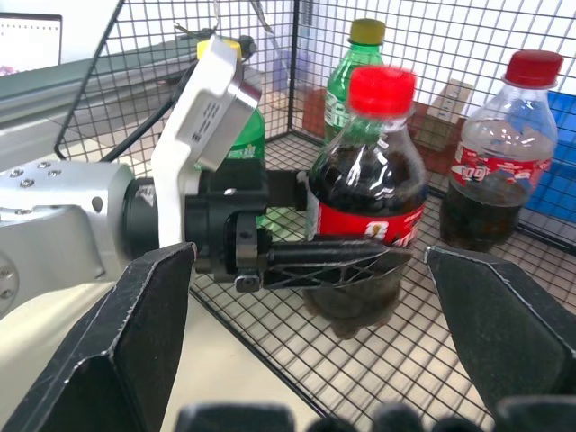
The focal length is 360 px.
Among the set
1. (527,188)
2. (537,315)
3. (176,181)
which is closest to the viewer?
(537,315)

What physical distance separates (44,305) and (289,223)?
20.8cm

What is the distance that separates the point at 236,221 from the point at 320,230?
5.3 centimetres

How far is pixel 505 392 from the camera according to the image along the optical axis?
2.76 inches

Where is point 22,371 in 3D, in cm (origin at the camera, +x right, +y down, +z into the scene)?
(-16.3, 9.7, 21.8)

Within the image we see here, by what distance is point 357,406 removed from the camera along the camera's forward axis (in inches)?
8.00

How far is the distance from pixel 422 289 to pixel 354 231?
4.94 inches

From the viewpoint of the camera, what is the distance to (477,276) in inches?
3.13

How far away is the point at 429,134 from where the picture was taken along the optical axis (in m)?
0.38

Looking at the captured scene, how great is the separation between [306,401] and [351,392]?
28 mm

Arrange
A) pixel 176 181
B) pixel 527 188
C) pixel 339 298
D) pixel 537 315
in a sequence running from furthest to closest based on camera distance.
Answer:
1. pixel 527 188
2. pixel 339 298
3. pixel 176 181
4. pixel 537 315

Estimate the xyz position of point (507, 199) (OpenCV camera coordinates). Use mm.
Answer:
(168, -12, 265)

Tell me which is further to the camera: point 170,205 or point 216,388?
point 216,388

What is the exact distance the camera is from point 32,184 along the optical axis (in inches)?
6.16

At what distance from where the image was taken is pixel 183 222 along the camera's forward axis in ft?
0.53

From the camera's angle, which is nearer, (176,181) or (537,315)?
(537,315)

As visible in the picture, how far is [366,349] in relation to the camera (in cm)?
23.4

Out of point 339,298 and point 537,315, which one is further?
point 339,298

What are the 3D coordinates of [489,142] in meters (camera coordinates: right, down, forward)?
(0.146, -0.052, 0.251)

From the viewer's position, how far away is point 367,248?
0.17 m

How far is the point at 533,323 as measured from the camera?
6.3cm

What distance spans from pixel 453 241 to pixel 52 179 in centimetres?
29.2

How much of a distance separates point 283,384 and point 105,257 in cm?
12.7
